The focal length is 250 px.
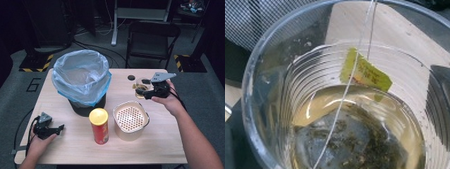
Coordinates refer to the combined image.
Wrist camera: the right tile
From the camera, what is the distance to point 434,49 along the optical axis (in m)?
0.110

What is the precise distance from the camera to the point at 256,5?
0.233 metres

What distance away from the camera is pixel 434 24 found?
0.343ft

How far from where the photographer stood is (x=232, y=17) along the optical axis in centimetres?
25.0

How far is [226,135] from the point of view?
2.59 inches

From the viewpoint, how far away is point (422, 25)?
0.110 m

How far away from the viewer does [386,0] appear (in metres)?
0.113
